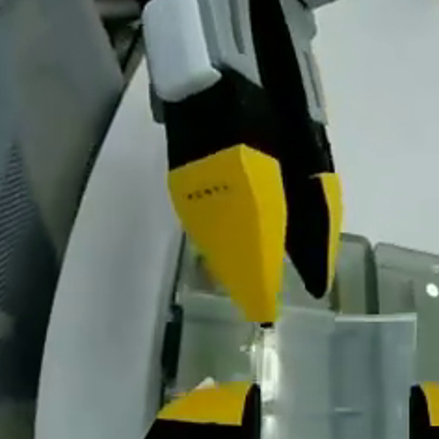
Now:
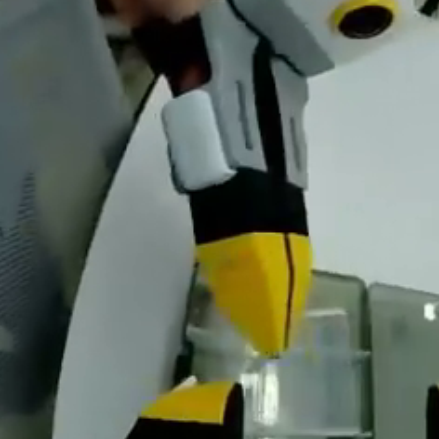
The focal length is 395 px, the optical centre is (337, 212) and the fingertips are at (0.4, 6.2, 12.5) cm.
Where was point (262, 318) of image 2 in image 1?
[257, 262]
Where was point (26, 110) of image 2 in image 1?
[11, 75]
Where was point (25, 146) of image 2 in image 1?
[9, 110]
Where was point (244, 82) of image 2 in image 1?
out of view
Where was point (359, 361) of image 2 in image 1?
[366, 329]
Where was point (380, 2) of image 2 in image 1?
out of view
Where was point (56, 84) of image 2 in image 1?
[42, 48]
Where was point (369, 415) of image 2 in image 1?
[376, 389]
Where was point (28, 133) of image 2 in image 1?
[13, 99]
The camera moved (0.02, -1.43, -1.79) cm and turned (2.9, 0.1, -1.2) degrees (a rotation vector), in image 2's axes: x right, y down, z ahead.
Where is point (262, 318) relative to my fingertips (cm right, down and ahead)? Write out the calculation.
Same point in image 1: (257, 262)
Lens distortion: too large to triangulate
Estimated depth ~ 13.0 cm
Right of the camera = (x - centre x) * depth / focal length = (262 - 337) * 13.0 / 395 = -2.5 cm
Down from the camera = (y - centre y) * depth / focal length = (318 - 212) * 13.0 / 395 = 3.5 cm
Offset = (right, down, depth) - fingertips = (-2.5, 3.5, 13.0) - (0.4, 6.2, 12.5) = (-2.9, -2.7, 0.5) cm
Between the fingers? no
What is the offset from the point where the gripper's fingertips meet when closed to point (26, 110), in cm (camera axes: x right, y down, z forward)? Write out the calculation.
Same point in image 1: (11, 75)
Lens distortion: too large to triangulate
Estimated depth ~ 19.6 cm
Right of the camera ~ -20.6 cm
Down from the camera ~ -6.7 cm
Offset = (right, down, depth) - fingertips = (-20.6, -6.7, 19.6) - (0.4, 6.2, 12.5) = (-21.0, -12.9, 7.1) cm
Between the fingers? no
